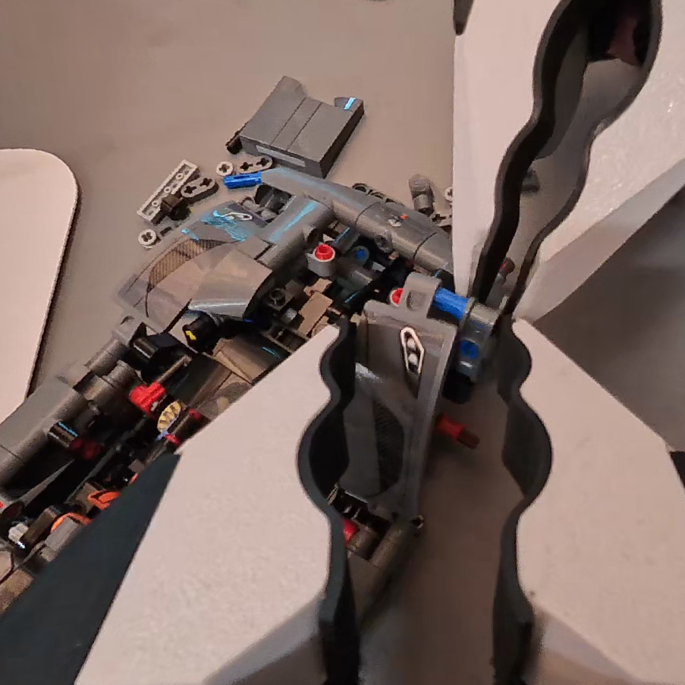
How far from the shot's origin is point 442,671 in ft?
0.603

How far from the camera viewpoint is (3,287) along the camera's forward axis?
277 mm

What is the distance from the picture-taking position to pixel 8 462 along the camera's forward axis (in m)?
0.187

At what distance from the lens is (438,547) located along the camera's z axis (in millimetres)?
201

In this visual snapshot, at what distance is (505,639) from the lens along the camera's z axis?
70mm

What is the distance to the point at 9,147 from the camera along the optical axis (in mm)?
315

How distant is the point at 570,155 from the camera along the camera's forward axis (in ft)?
0.845

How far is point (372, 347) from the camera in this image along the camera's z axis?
148mm
